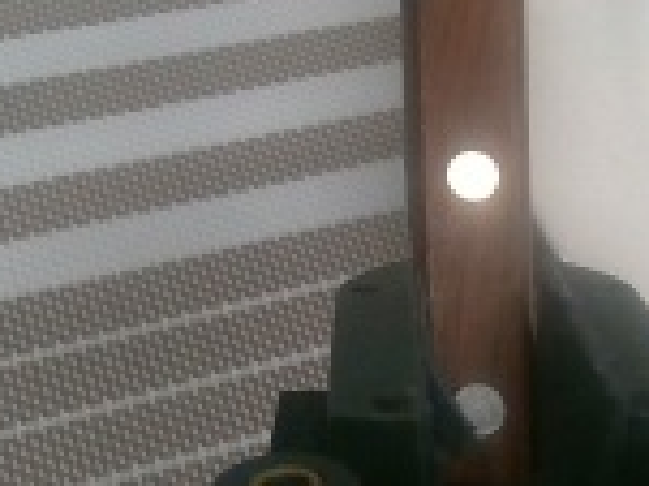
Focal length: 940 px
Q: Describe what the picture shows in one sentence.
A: A brown wooden piece with two round metal rivets, resembling a knife handle, is seen close up between dark gripper fingers, with a striped beige and white woven surface on the left and a plain pale surface on the right.
Q: Tell me which of point (x=281, y=165) and point (x=10, y=453) is more distant from the lens.
A: As for point (x=281, y=165) and point (x=10, y=453), the farther away is point (x=281, y=165).
Q: Identify the one closer to the camera: the brown wooden-handled knife at (x=462, y=92) or point (x=148, y=329).
A: Of the brown wooden-handled knife at (x=462, y=92) and point (x=148, y=329), the shallower in depth is the brown wooden-handled knife at (x=462, y=92).
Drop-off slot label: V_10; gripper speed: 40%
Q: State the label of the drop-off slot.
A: V_10
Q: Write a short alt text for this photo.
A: Close-up of a riveted brown wooden handle between dark gripper fingers beside a striped woven surface.
